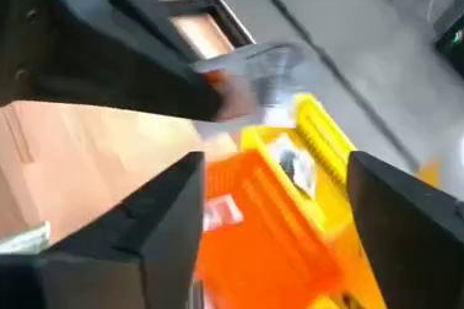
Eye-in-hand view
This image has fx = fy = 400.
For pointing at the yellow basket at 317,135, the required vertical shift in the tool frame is down.
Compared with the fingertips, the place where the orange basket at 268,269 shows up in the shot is lower.
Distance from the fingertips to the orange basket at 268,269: 12.7in.
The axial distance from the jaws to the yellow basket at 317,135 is 14.0in.
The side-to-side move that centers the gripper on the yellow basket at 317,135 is 3.2in right.
